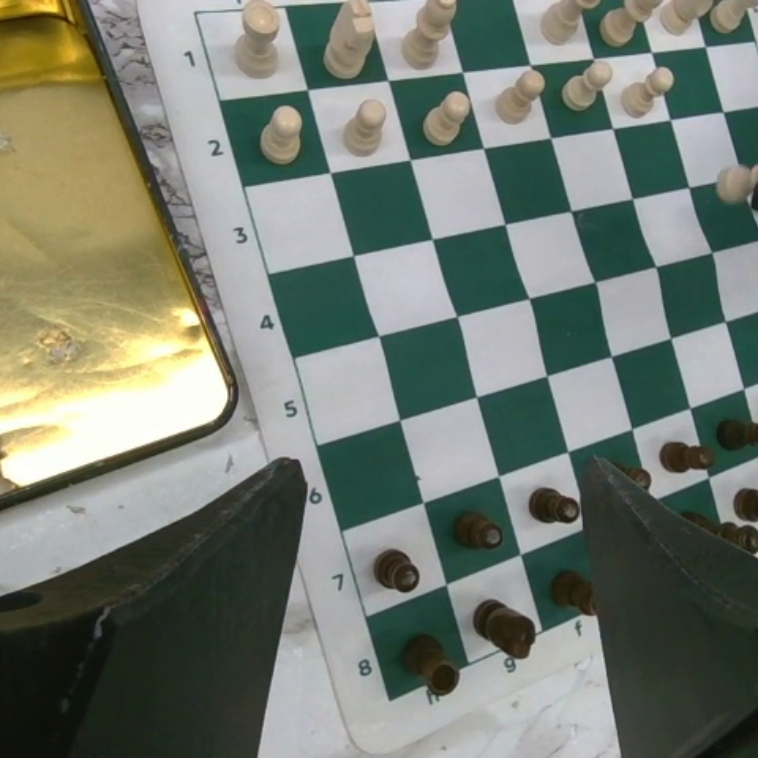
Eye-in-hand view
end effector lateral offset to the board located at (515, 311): right by 0.028 m
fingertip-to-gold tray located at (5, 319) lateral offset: left by 0.161 m
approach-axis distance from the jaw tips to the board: 0.150 m
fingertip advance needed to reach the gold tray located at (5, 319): 0.096 m
